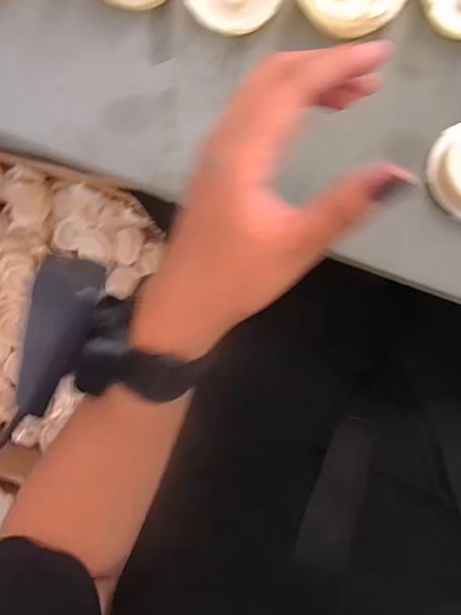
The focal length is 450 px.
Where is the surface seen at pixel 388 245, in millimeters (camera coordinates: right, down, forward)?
(92, -37, 257)

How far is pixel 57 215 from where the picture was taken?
0.750m

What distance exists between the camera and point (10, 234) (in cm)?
74.6

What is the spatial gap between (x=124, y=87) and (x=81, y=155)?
0.051m

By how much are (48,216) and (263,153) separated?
67.4 centimetres

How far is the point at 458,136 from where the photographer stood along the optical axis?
23.7 centimetres

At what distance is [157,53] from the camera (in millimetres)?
271

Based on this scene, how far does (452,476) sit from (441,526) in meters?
0.040

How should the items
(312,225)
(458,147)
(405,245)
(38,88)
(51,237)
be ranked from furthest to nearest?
(51,237), (38,88), (405,245), (458,147), (312,225)

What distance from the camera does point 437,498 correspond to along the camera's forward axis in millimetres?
326

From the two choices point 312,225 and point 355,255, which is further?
point 355,255

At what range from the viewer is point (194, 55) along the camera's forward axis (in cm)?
27.1

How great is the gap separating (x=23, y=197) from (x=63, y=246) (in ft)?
0.330

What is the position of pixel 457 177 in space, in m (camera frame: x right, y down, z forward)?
(0.125, -0.072, 0.238)

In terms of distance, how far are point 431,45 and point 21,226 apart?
684mm

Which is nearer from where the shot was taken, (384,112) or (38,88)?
(384,112)

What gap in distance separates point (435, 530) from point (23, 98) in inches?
15.44

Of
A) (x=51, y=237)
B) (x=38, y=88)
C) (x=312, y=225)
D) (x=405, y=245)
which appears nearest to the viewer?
(x=312, y=225)

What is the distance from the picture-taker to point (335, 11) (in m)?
0.237

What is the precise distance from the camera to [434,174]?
0.247m

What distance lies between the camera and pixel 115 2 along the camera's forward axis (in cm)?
25.7

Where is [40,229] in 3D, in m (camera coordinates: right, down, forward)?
(-0.316, -0.135, 0.754)

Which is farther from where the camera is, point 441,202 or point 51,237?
point 51,237
